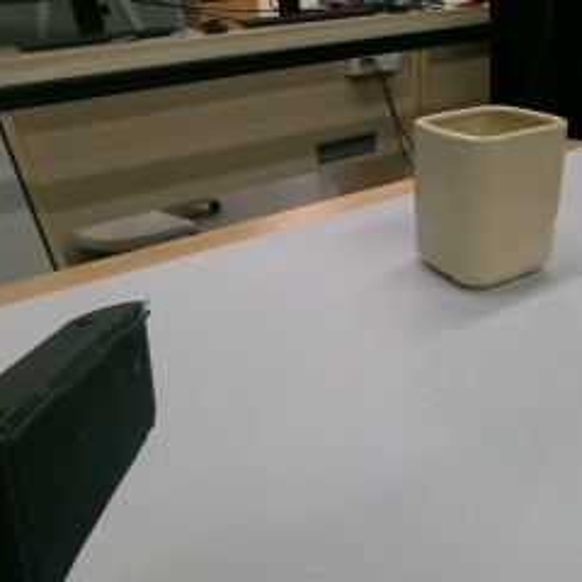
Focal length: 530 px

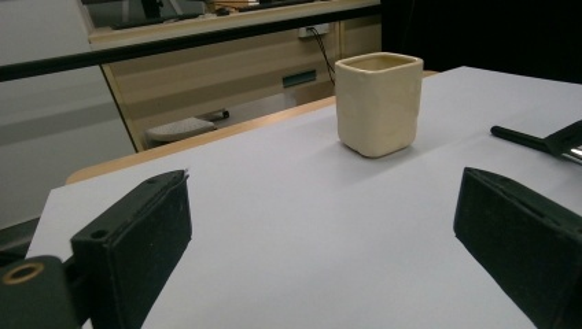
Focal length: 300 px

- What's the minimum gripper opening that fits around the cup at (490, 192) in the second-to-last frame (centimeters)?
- 9.6 centimetres
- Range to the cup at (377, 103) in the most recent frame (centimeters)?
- 32.3 centimetres
